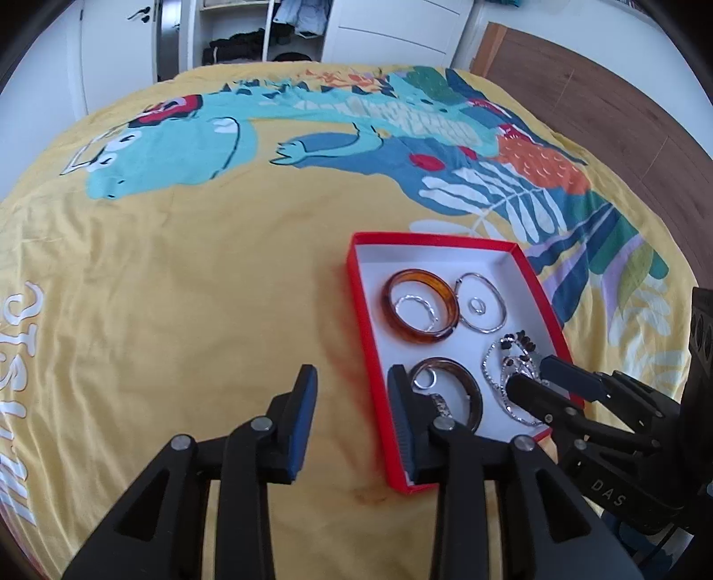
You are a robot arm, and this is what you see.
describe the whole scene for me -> a bed with a colourful printed cover fills most of the view, and an open container of jewelry sits on it. black robot gripper parts reach in from the bottom and right. in the background there's a door and some white furniture with clothes on open shelves.
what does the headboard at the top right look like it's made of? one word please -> wood
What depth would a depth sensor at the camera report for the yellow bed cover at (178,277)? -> about 8.4 inches
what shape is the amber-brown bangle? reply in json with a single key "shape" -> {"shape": "ring"}
